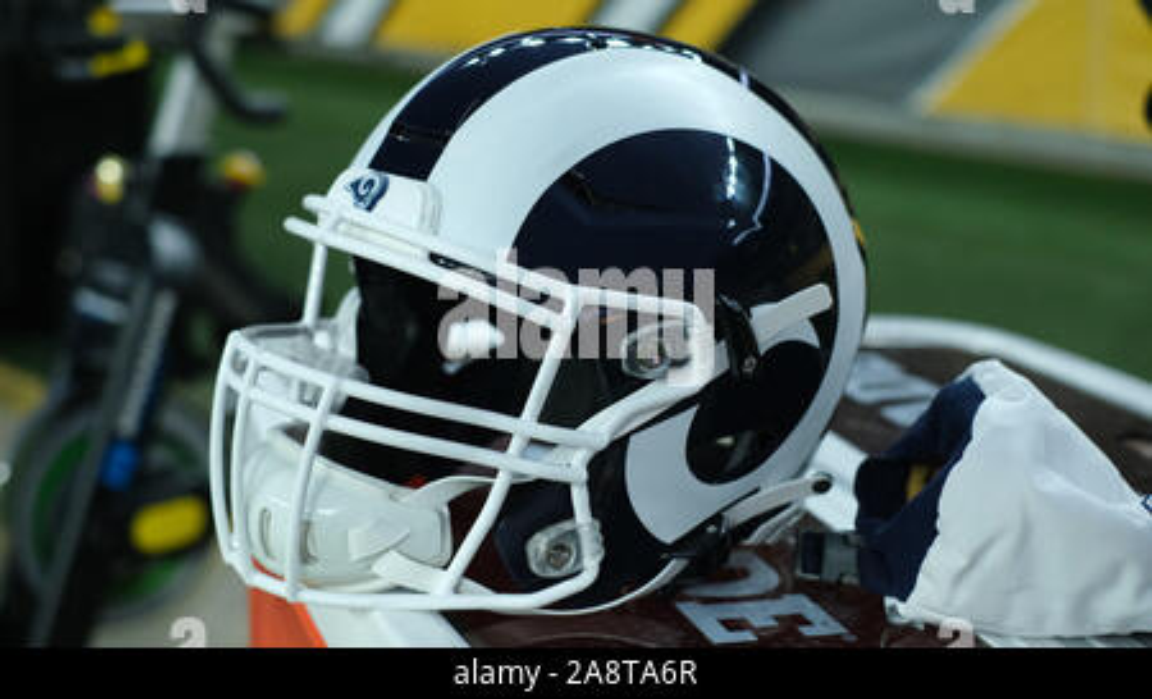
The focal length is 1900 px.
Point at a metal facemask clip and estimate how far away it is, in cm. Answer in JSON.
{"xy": [564, 549], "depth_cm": 89.2}
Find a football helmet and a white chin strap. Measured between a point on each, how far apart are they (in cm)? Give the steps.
Football helmet: pixel (544, 336), depth ≈ 89.9 cm
White chin strap: pixel (349, 521), depth ≈ 85.9 cm
Gap in the image plane ≈ 12.1 cm
Depth gap = 89.9 - 85.9 = 4.0 cm
Total distance = √(gap in the image plane² + depth gap²) = √(12.1² + 4.0²) = 12.7 cm
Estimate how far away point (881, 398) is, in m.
1.13
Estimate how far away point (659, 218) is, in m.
0.88
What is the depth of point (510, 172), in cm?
86.7
